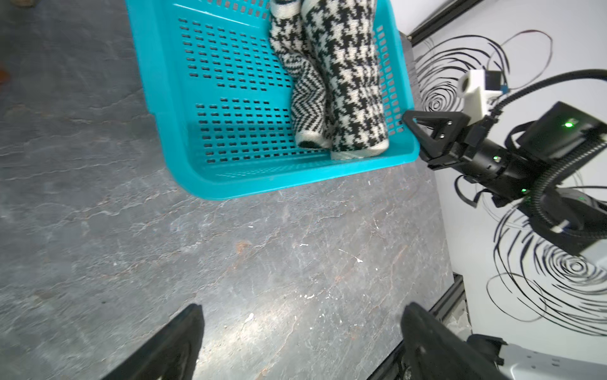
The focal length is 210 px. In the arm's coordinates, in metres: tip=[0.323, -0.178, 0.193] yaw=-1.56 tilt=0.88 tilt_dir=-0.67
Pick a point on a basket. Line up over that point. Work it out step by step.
Basket: pixel (216, 79)
Where the gripper would land: (202, 263)
Gap right in the image ≈ -0.002 m
Gap up in the image ≈ 0.209 m
Image right, in the arm's axes = (cos(yaw), sin(yaw)) = (cos(-1.56), sin(-1.56)) = (0.011, -1.000)
Image up, in the arm's axes = (-sin(yaw), cos(yaw)) = (1.000, 0.011)
Move = gap right · image right + gap up · image up = -0.002 · (0.011, -1.000) + 0.209 · (1.000, 0.011) = (0.209, 0.004) m
New position = tip + move = (0.323, -0.178) + (0.209, 0.004) = (0.532, -0.174) m
Distance to move = √(0.209² + 0.004²) = 0.209 m
Lined up before moving (within 0.02 m)? 0.209 ≥ 0.02, so no
